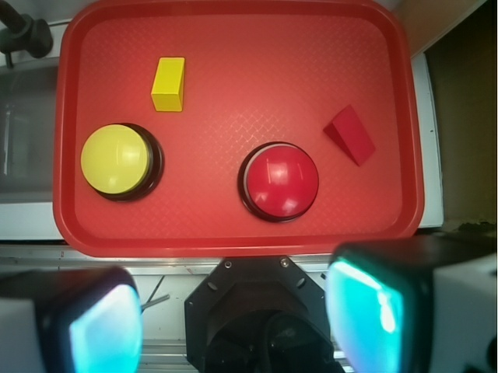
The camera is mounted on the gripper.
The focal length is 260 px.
Of the red wedge block at pixel x=350, y=133 and the red dome button at pixel x=280, y=179, the narrower object in reality is the red wedge block.
Looking at the image, the red wedge block at pixel x=350, y=133 is positioned relative to the red tray at pixel x=233, y=39 in this vertical direction: down.
The red wedge block at pixel x=350, y=133 is placed, relative to the red tray at pixel x=233, y=39, to the right in this shot.
To be horizontally centred in the photo, the yellow button at pixel x=115, y=160 would need to move right.
Left/right direction to push the yellow button at pixel x=115, y=160 to the red dome button at pixel x=280, y=179: right.
Vertical direction of the yellow button at pixel x=115, y=160 from the red tray at pixel x=233, y=39 in the frame: down
The answer for where the red tray at pixel x=233, y=39 is vertically in the image relative to the red dome button at pixel x=280, y=179 is up.
